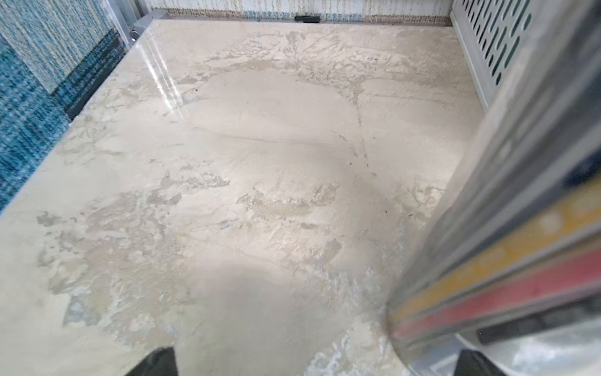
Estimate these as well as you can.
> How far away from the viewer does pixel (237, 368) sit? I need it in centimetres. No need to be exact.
16 cm
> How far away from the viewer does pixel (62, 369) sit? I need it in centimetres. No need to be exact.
17 cm
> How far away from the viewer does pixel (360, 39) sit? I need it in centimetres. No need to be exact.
34 cm
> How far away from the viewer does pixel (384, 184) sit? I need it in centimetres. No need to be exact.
22 cm
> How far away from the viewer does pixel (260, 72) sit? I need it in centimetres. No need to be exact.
32 cm
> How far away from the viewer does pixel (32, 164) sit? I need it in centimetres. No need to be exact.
32 cm
